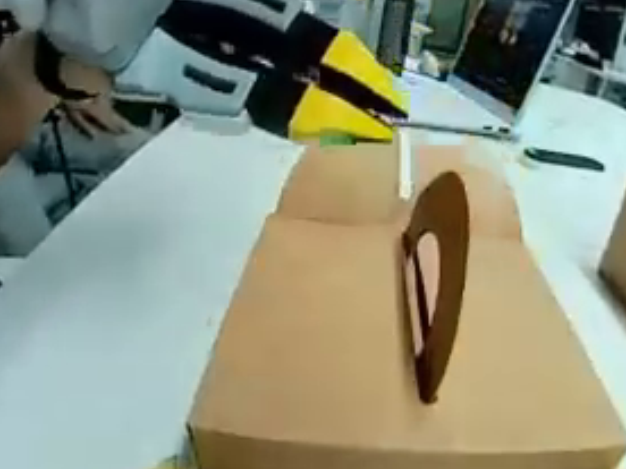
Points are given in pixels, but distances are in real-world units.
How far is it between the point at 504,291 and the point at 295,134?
0.120 metres

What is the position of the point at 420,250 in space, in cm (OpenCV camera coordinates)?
(2.9, 0.4, 12.6)

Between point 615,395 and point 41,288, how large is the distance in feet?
1.064

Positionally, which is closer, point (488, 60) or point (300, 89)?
point (300, 89)

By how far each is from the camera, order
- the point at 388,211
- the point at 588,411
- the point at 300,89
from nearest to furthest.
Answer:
1. the point at 588,411
2. the point at 388,211
3. the point at 300,89

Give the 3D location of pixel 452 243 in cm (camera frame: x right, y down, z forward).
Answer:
(2.9, 0.2, 9.8)

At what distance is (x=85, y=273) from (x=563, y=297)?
30.4 cm

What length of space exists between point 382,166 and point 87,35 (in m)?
0.133

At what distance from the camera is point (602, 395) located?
0.291 ft

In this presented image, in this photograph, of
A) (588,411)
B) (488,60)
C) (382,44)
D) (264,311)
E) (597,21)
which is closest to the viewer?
(588,411)

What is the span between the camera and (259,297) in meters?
0.119

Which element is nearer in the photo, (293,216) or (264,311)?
(264,311)

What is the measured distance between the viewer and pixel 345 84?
0.215m

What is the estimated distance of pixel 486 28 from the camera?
786mm

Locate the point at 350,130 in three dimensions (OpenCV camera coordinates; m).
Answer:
(0.016, -0.046, 0.209)

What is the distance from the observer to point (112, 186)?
38.4cm

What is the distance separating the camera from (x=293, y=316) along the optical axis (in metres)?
0.113

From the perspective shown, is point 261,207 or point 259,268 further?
point 261,207

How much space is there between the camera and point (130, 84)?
20.0 centimetres

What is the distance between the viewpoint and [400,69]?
1041 millimetres

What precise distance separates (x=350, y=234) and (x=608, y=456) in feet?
0.325

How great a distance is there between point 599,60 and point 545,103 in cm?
507.0

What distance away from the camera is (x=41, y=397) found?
183 mm
